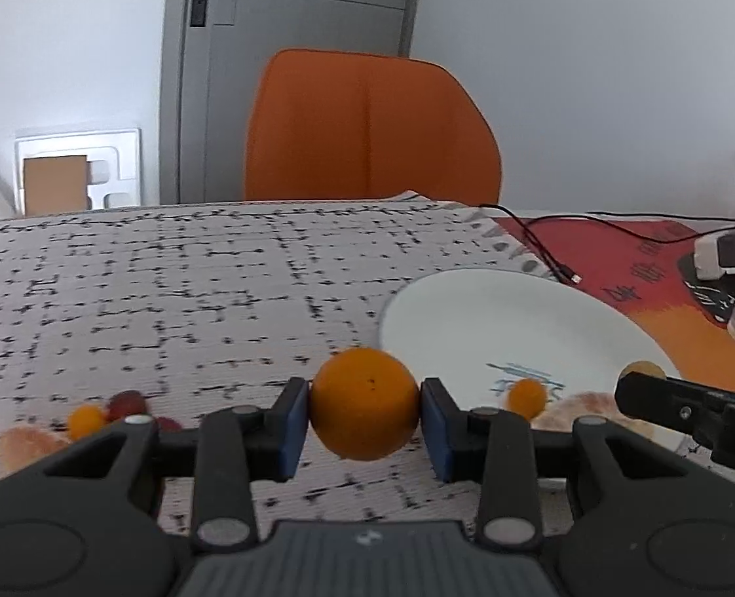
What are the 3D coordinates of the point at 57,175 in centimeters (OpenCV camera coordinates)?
(-102.9, -39.2, 134.1)

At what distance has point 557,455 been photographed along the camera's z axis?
93 mm

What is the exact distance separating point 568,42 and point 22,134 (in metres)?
1.66

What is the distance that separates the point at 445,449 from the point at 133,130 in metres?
1.64

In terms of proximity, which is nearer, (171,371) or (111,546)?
(111,546)

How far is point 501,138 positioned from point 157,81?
1.10 meters

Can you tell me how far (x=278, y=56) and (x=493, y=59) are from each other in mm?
790

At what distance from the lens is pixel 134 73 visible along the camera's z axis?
1.33 m

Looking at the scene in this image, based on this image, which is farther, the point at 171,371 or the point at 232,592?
the point at 171,371

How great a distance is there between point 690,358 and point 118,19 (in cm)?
165.7

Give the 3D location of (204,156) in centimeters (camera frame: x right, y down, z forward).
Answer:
(-56.4, -48.5, 156.4)

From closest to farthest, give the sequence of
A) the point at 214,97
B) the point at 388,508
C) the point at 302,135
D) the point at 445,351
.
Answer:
the point at 388,508, the point at 445,351, the point at 302,135, the point at 214,97

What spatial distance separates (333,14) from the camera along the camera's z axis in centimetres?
146.1

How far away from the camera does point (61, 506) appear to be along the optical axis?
0.06 metres

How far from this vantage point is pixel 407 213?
1.744 ft

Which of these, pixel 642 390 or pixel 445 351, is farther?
pixel 445 351

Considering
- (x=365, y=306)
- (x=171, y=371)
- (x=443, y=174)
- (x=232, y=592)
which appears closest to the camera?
(x=232, y=592)

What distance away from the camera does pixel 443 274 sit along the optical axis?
1.132 ft

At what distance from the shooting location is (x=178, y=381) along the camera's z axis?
266 mm

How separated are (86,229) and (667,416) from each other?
46.9cm

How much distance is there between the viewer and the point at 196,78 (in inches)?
55.71

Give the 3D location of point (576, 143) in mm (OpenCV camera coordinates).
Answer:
(477, -350, 1001)

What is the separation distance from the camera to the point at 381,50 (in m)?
1.59
